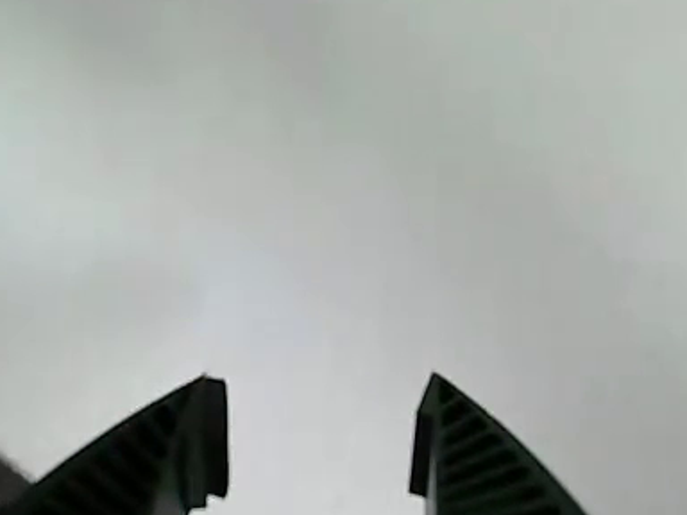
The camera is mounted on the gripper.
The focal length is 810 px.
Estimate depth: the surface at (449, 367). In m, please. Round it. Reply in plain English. Relative to the camera, the surface at (449, 367) sits at a depth of 0.18 m.
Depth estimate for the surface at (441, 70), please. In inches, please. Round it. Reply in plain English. The surface at (441, 70) appears at a camera distance of 7 in.
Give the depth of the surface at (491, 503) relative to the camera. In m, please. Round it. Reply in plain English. In this image, the depth of the surface at (491, 503) is roughly 0.10 m.
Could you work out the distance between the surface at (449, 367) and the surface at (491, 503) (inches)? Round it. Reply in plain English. The straight-line distance between the surface at (449, 367) and the surface at (491, 503) is 3 in.
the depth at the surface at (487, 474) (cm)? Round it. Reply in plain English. The camera sees the surface at (487, 474) at a depth of 11 cm.
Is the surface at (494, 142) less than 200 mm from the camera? Yes
